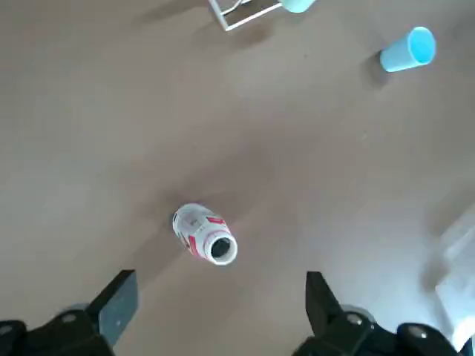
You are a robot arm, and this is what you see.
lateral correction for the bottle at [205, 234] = left 3.6 cm
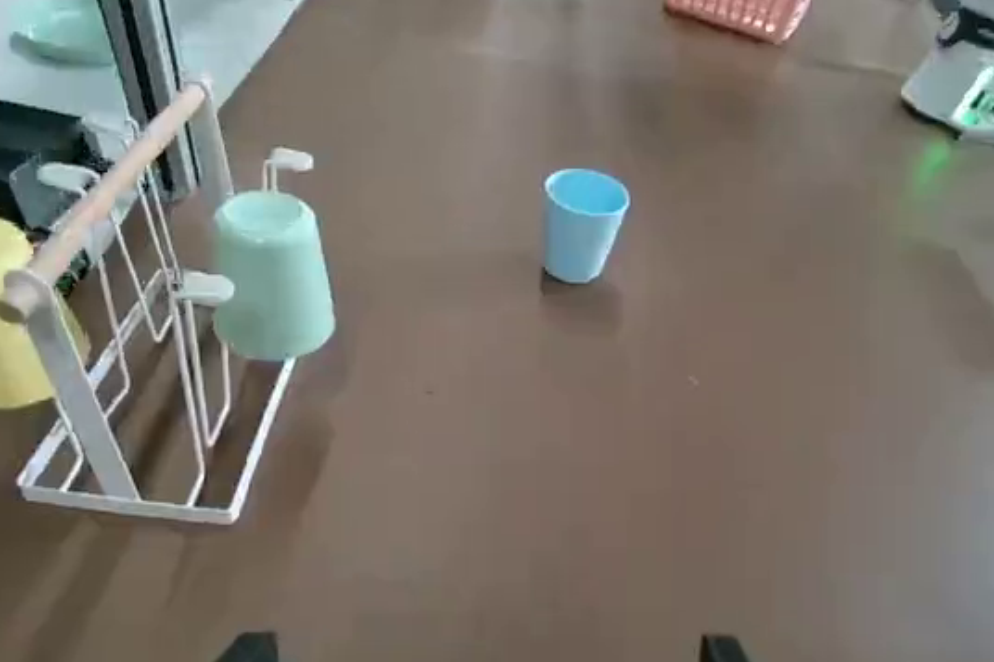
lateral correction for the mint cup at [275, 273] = left 14.5 cm
